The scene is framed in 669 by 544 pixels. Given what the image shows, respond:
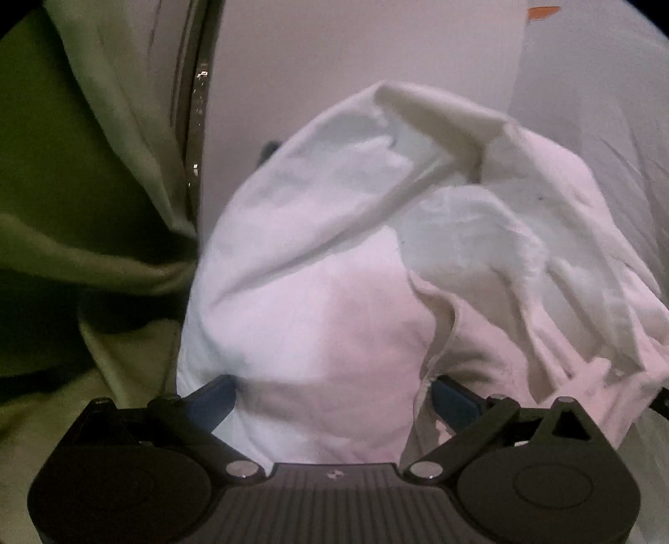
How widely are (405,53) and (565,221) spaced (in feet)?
0.683

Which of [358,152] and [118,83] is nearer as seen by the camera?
[118,83]

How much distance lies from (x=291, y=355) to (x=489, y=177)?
0.154 m

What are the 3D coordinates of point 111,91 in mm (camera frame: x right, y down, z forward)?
(-103, -97, 90)

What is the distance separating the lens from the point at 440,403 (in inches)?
5.08

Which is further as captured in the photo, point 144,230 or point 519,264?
point 144,230

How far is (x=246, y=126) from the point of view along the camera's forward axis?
19.3 centimetres

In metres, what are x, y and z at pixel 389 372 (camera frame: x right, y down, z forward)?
(0.026, 0.033, 0.144)

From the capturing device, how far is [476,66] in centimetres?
25.6

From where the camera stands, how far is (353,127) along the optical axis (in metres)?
0.143

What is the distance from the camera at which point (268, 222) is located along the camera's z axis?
0.149 meters

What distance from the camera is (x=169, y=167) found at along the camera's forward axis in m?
0.165

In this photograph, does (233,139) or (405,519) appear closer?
(405,519)

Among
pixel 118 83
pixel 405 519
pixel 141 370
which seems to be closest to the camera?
pixel 405 519

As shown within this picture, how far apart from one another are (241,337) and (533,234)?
6.52 inches

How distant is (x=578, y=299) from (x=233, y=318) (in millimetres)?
183

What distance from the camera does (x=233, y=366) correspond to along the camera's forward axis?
0.464ft

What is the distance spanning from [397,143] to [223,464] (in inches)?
6.52

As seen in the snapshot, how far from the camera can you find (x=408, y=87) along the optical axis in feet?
0.432

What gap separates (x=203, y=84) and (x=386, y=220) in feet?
0.526

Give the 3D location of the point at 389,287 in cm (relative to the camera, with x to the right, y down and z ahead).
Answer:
(2.9, -0.8, 16.3)

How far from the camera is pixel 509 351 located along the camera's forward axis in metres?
0.136

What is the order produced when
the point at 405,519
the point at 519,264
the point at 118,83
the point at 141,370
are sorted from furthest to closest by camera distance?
the point at 141,370 → the point at 519,264 → the point at 118,83 → the point at 405,519
